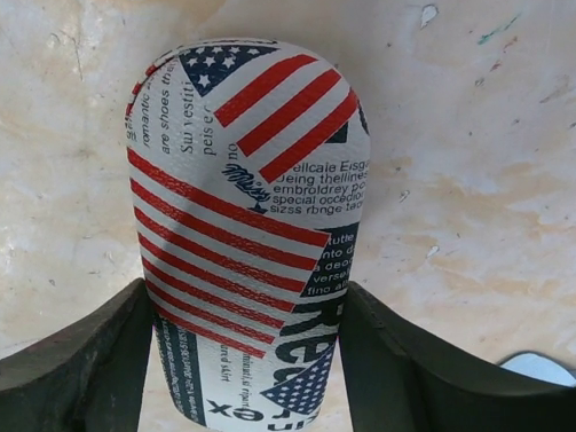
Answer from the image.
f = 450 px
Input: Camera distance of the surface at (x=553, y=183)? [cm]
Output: Roughly 15.3 cm.
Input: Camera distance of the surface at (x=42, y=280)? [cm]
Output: Roughly 16.3 cm.
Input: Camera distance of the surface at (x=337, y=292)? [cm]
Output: Roughly 12.4 cm.
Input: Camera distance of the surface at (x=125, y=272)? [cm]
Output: Roughly 16.3 cm.
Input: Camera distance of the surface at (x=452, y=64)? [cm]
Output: Roughly 12.5 cm.
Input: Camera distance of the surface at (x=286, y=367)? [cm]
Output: Roughly 13.4 cm.
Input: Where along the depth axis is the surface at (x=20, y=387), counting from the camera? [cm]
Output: The camera is 6.0 cm from the surface at (x=20, y=387).
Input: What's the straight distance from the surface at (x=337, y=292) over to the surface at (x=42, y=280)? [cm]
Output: Looks like 11.3 cm.
